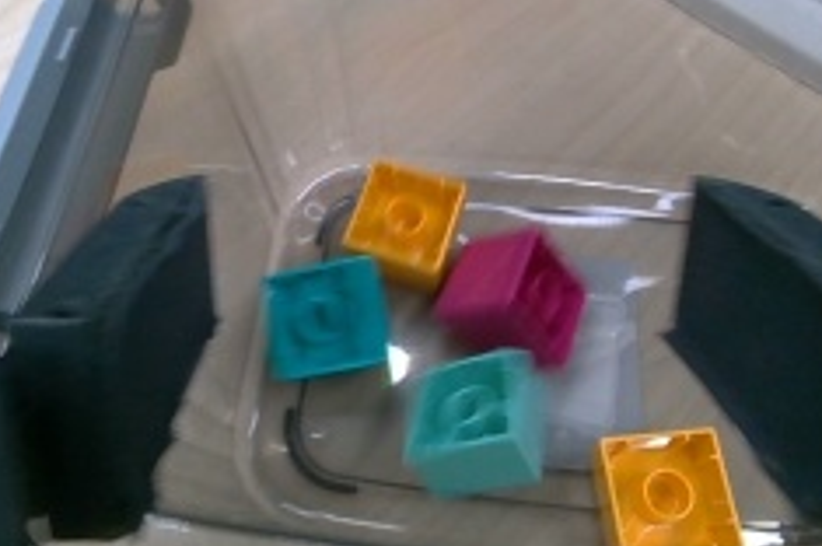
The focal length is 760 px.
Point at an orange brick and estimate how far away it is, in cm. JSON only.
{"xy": [404, 222], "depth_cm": 24.6}
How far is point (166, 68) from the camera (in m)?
0.180
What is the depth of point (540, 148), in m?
0.268
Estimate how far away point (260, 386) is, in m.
0.246
